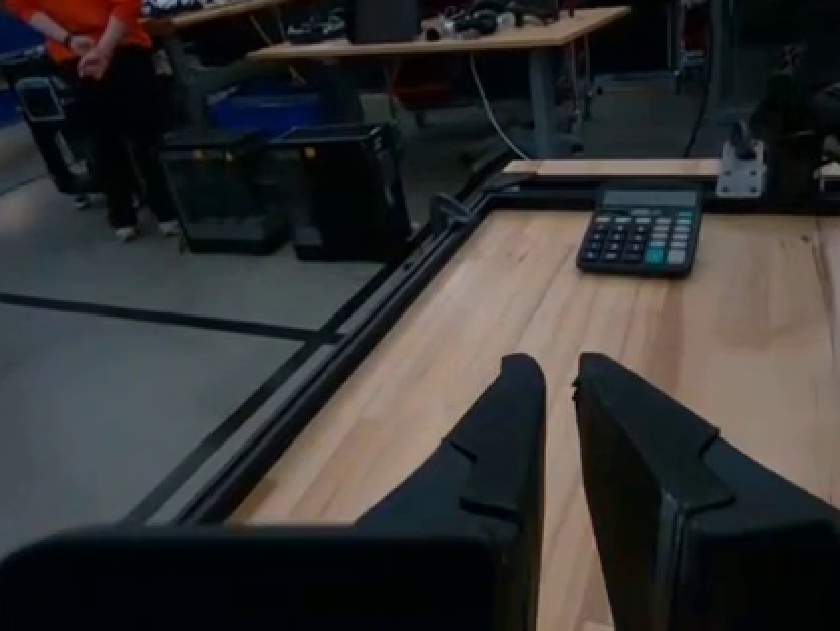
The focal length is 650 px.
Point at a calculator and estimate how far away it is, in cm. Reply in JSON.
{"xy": [643, 226], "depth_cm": 70.3}
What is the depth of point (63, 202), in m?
4.012
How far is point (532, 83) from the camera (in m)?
2.965
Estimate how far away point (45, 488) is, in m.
1.777
